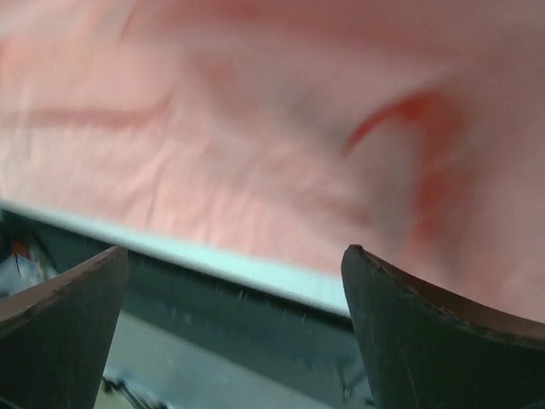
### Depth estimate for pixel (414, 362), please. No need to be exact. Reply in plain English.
The estimated depth of pixel (414, 362) from the camera is 9 centimetres.

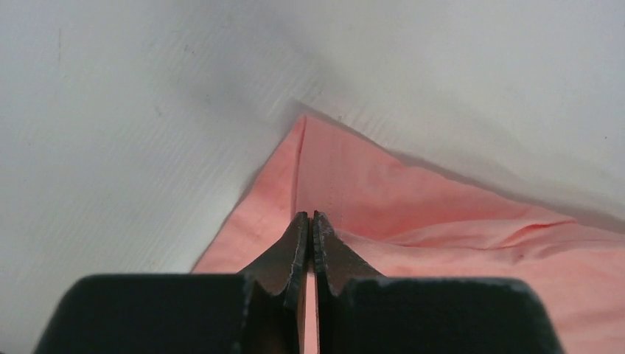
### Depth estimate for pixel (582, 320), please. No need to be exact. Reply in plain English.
The estimated depth of pixel (582, 320) from the camera is 29 centimetres.

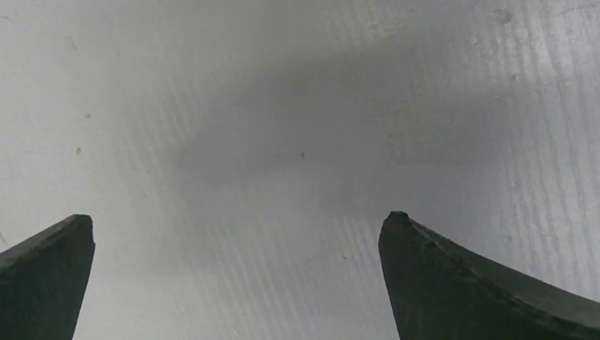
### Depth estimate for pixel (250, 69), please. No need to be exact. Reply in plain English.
The estimated depth of pixel (250, 69) from the camera is 18 centimetres.

